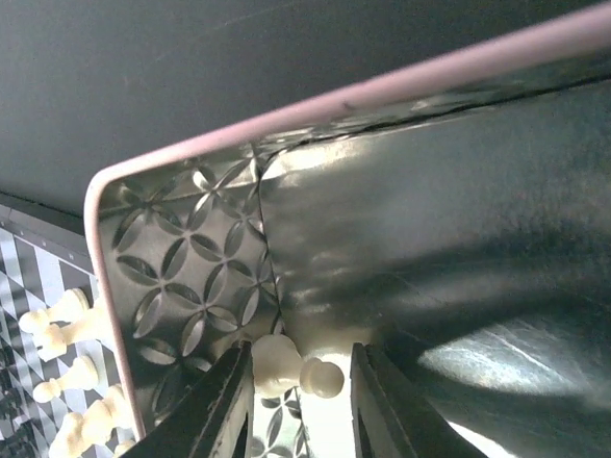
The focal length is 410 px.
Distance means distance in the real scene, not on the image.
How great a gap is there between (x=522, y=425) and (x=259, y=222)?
7.3 cm

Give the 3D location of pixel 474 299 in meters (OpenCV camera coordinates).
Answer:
(0.032, 0.013, 0.079)

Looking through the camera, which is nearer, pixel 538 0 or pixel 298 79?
pixel 538 0

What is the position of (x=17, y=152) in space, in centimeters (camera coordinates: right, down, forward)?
(-16.9, -4.5, 23.0)

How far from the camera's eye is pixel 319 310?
0.10 m

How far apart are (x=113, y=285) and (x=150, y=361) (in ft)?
0.06

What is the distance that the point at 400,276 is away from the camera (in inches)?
3.46

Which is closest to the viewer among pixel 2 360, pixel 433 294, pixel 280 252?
pixel 433 294

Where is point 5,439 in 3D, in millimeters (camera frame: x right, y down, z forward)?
(-247, 174, 325)

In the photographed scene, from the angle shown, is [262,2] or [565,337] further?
[262,2]

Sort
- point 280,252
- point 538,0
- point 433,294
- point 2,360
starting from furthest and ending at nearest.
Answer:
point 2,360 > point 280,252 > point 433,294 > point 538,0

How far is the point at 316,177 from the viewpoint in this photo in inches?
3.76

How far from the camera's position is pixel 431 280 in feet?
0.27

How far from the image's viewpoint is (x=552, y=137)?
0.06 metres

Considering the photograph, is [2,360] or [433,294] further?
[2,360]

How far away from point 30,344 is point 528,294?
0.28 meters

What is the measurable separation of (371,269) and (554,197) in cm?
3.9

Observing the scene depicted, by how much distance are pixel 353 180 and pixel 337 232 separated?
0.53 inches

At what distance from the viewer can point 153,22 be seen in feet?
0.41

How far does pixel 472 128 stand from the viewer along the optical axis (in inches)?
2.81

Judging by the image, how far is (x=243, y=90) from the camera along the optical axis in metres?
0.11

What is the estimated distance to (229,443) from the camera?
6.7cm

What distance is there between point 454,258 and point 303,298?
42 millimetres
